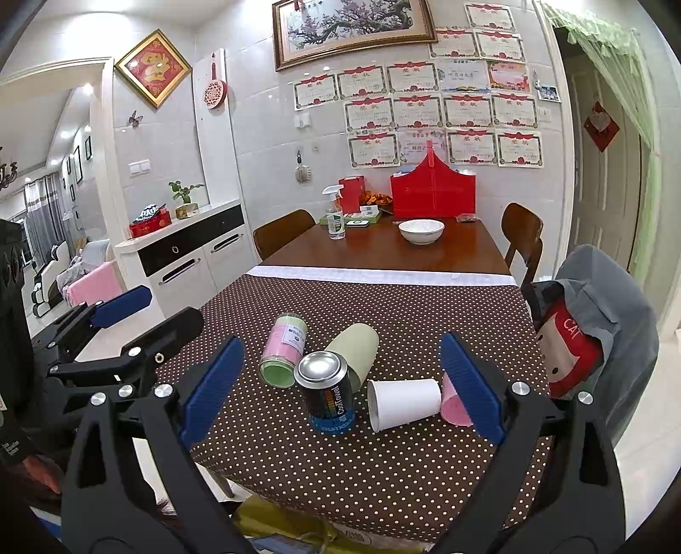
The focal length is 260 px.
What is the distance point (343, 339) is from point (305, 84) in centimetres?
147.1

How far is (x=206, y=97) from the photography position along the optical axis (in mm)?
1402

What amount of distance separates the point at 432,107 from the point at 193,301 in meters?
1.685

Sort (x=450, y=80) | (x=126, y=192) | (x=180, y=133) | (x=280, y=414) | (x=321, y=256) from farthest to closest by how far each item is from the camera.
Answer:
(x=180, y=133)
(x=126, y=192)
(x=450, y=80)
(x=321, y=256)
(x=280, y=414)

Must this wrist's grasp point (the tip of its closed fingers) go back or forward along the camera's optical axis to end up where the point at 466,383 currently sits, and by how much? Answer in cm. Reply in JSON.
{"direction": "back", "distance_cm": 4.5}

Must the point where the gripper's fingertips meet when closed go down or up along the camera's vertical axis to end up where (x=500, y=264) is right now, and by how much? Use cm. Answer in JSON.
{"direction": "up", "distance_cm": 3.3}

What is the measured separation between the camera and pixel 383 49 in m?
1.050

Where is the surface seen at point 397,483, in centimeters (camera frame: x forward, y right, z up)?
(21.8, 6.4, -25.4)

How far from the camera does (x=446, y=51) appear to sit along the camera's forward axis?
0.947m

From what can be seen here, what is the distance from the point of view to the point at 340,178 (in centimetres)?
145.7

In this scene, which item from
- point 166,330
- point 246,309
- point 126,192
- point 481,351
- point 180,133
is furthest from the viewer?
point 180,133

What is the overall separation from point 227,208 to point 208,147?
1.762 feet

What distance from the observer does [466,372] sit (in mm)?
87

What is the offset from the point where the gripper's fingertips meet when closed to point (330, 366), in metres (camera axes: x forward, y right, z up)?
(0.152, -0.014, -0.080)

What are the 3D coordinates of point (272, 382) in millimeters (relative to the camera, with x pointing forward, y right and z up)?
(383, -113, -191)

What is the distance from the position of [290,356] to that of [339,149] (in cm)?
127.6

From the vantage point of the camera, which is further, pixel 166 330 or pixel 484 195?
pixel 484 195

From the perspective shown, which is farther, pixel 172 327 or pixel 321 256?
pixel 321 256

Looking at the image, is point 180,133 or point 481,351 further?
point 180,133

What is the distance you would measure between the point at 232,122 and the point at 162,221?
0.836 meters

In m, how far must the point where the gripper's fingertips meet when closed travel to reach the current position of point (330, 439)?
0.257

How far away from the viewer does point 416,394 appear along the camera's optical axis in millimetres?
288

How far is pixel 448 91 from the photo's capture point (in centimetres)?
105.3

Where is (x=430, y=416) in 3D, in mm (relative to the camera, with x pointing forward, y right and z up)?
(302, 122, -209)

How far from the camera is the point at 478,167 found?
3.843 ft

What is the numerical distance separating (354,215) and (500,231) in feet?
2.669

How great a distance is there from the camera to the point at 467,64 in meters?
0.945
